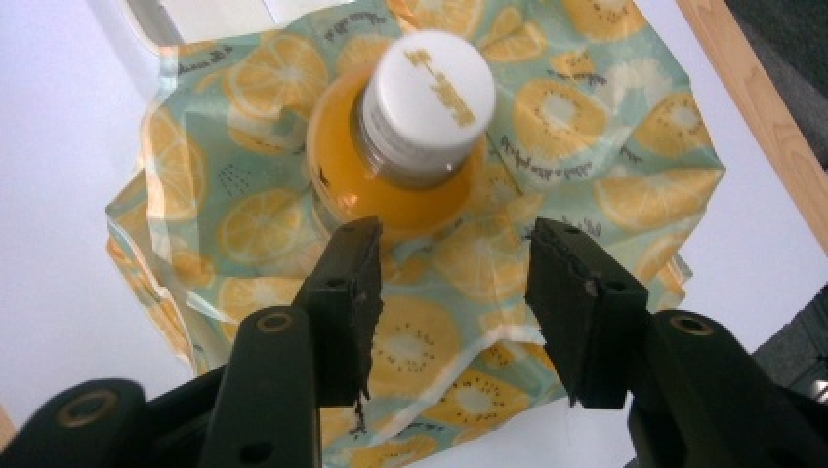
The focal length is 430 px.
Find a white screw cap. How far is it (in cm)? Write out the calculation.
Location: (411, 137)
Endpoints: (371, 76), (477, 140)
Size in the image = sqrt((477 - 371)^2 + (140 - 76)^2) = 124 px
Real size: about 3.0 cm
Depth = focal length * real size / size in the image = 430 * 3.0 / 124 = 10.4 cm
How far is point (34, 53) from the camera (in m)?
0.23
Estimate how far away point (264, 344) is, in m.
0.06
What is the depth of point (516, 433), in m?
0.26
